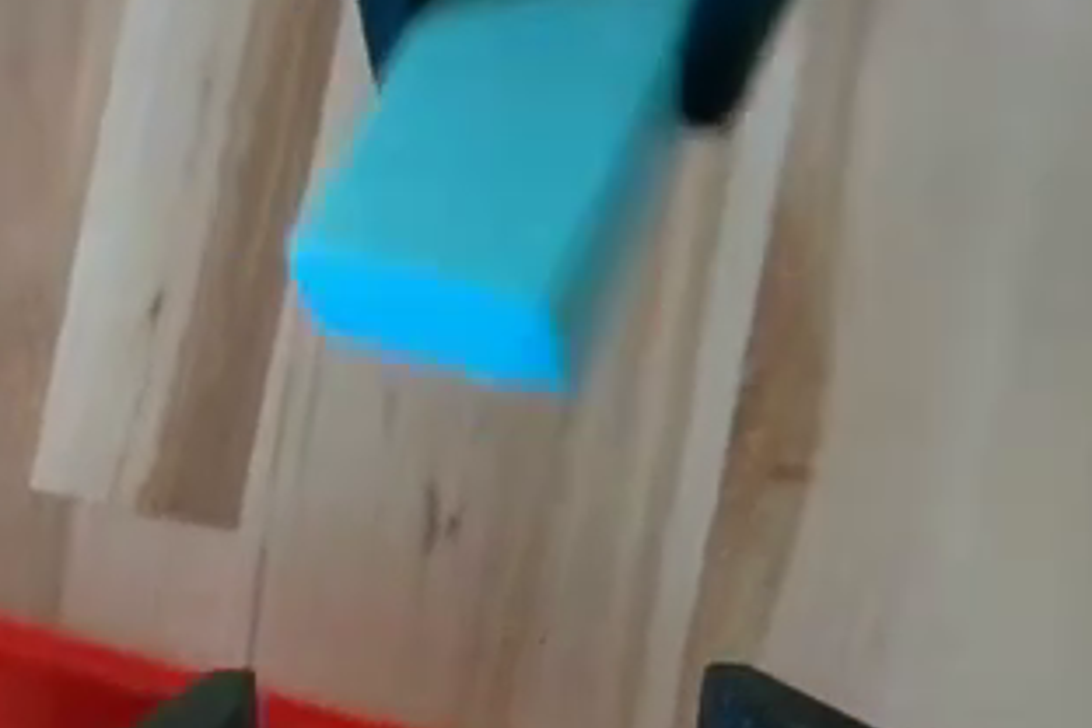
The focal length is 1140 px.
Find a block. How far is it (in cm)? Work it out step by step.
Position in the image: (463, 236)
Edge pixels: (392, 59), (657, 170)
Apparent span = √((657 - 392)² + (170 - 59)²) = 287 px
Physical span ≈ 2.7 cm
Depth = focal length · physical span / apparent span = 1140 · 2.7 / 287 = 10.7 cm
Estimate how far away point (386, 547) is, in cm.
21.7
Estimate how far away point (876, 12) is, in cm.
20.6
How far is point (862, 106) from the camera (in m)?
0.206
